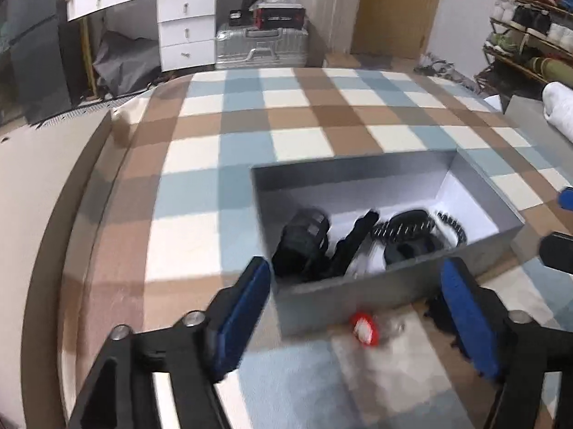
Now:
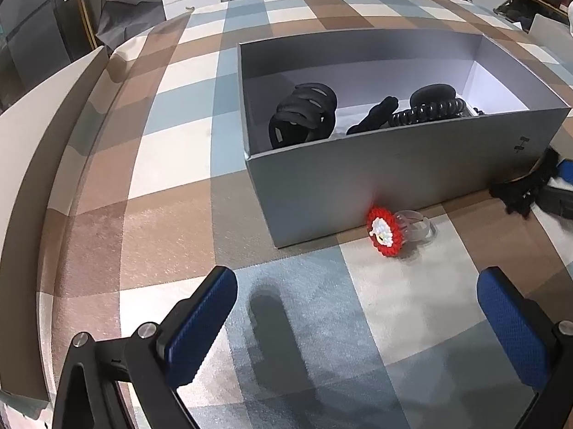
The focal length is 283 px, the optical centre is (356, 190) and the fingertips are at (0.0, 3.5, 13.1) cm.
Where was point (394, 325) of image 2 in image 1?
[370, 399]
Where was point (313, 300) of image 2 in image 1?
[310, 380]
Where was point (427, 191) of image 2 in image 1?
[400, 298]
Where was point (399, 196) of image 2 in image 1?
[376, 302]
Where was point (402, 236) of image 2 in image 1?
[378, 335]
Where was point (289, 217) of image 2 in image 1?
[295, 321]
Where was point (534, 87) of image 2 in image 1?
[496, 203]
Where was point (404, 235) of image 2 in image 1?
[380, 333]
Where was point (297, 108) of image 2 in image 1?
[298, 237]
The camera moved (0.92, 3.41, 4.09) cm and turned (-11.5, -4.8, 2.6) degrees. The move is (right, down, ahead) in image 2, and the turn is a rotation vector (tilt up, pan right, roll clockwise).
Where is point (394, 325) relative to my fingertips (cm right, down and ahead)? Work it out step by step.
Match in image 1: (370, 399)
Lens distortion: too large to triangulate
Depth by eye ≈ 11.7 cm
Right of the camera ≈ 1.7 cm
Down from the camera ≈ 6.2 cm
From the fingertips = (right, down, depth) - fingertips = (1.7, 6.2, 11.7) - (0.0, 3.5, 13.1) = (1.7, 2.7, -1.4) cm
Between the fingers? no
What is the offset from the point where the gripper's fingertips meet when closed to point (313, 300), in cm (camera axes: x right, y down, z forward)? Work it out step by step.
Match in image 1: (310, 380)
Lens distortion: too large to triangulate
Depth by eye ≈ 12.2 cm
Right of the camera ≈ -2.0 cm
Down from the camera ≈ 5.1 cm
From the fingertips = (right, down, depth) - fingertips = (-2.0, 5.1, 12.2) - (0.0, 3.5, 13.1) = (-2.0, 1.6, -0.9) cm
Between the fingers? maybe
